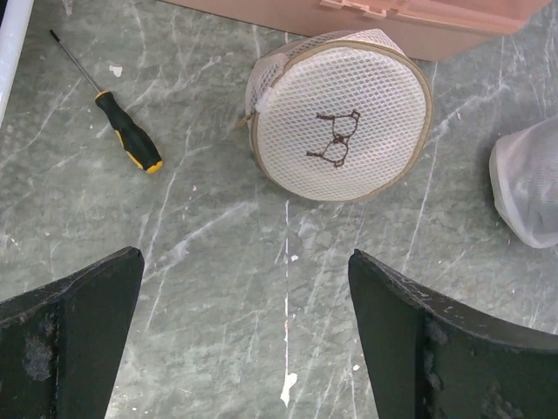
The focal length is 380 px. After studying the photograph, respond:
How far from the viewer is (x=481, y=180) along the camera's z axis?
1.734 ft

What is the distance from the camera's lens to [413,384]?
0.088m

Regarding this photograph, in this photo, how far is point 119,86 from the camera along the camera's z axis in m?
0.354

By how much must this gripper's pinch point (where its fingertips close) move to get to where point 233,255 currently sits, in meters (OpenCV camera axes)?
(-0.033, 0.028, 0.231)

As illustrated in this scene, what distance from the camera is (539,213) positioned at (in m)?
0.449

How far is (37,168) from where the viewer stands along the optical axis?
1.046ft

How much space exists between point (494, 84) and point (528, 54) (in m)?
0.100

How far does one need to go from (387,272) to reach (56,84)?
0.348 m

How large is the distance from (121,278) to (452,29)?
426 mm

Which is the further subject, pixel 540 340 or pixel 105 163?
pixel 105 163

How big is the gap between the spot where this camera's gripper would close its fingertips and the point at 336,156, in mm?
226

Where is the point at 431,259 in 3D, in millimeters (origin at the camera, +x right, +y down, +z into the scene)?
(189, 63, 479)

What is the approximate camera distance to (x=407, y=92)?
0.325 m

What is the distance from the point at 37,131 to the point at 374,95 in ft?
0.972

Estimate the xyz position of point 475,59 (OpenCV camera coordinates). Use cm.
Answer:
(28.1, -21.4, 55.2)

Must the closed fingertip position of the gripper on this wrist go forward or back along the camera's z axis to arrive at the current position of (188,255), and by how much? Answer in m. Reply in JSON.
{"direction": "forward", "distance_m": 0.214}

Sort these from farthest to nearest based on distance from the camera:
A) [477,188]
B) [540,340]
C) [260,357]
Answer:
1. [477,188]
2. [260,357]
3. [540,340]

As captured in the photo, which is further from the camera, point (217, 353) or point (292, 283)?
point (292, 283)

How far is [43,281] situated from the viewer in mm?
311

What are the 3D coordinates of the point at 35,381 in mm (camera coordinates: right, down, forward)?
(-52, 37, 76)

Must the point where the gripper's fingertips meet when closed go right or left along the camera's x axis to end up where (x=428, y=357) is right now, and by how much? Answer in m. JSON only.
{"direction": "right", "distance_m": 0.046}

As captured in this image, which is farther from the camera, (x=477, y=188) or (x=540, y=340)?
(x=477, y=188)

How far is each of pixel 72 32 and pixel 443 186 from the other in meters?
0.458

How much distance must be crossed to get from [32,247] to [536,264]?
63.0 centimetres

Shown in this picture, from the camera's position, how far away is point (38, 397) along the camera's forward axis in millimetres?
78

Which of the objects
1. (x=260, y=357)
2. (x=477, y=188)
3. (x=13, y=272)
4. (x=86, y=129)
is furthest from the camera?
(x=477, y=188)

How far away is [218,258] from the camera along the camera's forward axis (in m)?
0.373
